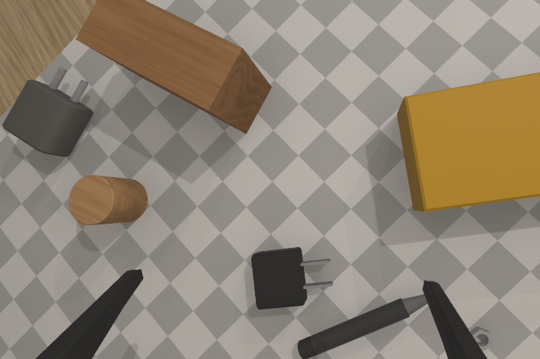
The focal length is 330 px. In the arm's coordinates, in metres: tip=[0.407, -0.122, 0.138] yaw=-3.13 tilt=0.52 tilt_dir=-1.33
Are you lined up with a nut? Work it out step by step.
Nut: pixel (487, 339)
Where the gripper would land: (316, 245)
Error right in the picture: about 0.094 m
Error up in the picture: about -0.044 m
Picture right, in the arm's axes = (cos(yaw), sin(yaw)) = (cos(-3.13), sin(-3.13)) = (-1.000, -0.012)
Picture up, in the arm's axes = (-sin(yaw), cos(yaw)) = (0.012, -1.000)
Move = error right * picture right + error up * picture up = 0.094 * (-1.000, -0.012) + (-0.044) * (0.012, -1.000) = (-0.095, 0.043) m
Target = tip + move = (0.407, -0.122) + (-0.095, 0.043) = (0.312, -0.079) m
Distance to move = sqrt((-0.095)^2 + 0.043^2) = 0.104 m
Lined up (within 0.02 m)? 0.104 >= 0.02, so no
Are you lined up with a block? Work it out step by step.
Block: pixel (177, 57)
Where the gripper would land: (316, 245)
Error right in the picture: about -0.064 m
Error up in the picture: about 0.094 m
Picture right, in the arm's axes = (cos(yaw), sin(yaw)) = (cos(-3.13), sin(-3.13)) = (-1.000, -0.012)
Picture up, in the arm's axes = (-sin(yaw), cos(yaw)) = (0.012, -1.000)
Move = error right * picture right + error up * picture up = -0.064 * (-1.000, -0.012) + 0.094 * (0.012, -1.000) = (0.065, -0.093) m
Target = tip + move = (0.407, -0.122) + (0.065, -0.093) = (0.472, -0.215) m
Distance to move = sqrt(0.065^2 + (-0.093)^2) = 0.113 m
Lined up (within 0.02 m)? 0.113 >= 0.02, so no
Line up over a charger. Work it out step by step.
Charger: pixel (282, 277)
Where the gripper would land: (316, 245)
Error right in the picture: about -0.016 m
Error up in the picture: about -0.016 m
Picture right, in the arm's axes = (cos(yaw), sin(yaw)) = (cos(-3.13), sin(-3.13)) = (-1.000, -0.012)
Picture up, in the arm's axes = (-sin(yaw), cos(yaw)) = (0.012, -1.000)
Move = error right * picture right + error up * picture up = -0.016 * (-1.000, -0.012) + (-0.016) * (0.012, -1.000) = (0.016, 0.016) m
Target = tip + move = (0.407, -0.122) + (0.016, 0.016) = (0.423, -0.106) m
Distance to move = sqrt(0.016^2 + 0.016^2) = 0.023 m
Lined up already (within 0.02 m)? 0.023 >= 0.02, so no
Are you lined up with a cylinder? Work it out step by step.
Cylinder: pixel (107, 200)
Where the gripper would land: (316, 245)
Error right in the picture: about -0.115 m
Error up in the picture: about 0.023 m
Picture right, in the arm's axes = (cos(yaw), sin(yaw)) = (cos(-3.13), sin(-3.13)) = (-1.000, -0.012)
Picture up, in the arm's axes = (-sin(yaw), cos(yaw)) = (0.012, -1.000)
Move = error right * picture right + error up * picture up = -0.115 * (-1.000, -0.012) + 0.023 * (0.012, -1.000) = (0.115, -0.022) m
Target = tip + move = (0.407, -0.122) + (0.115, -0.022) = (0.522, -0.144) m
Distance to move = sqrt(0.115^2 + (-0.022)^2) = 0.117 m
Lined up (within 0.02 m)? 0.117 >= 0.02, so no
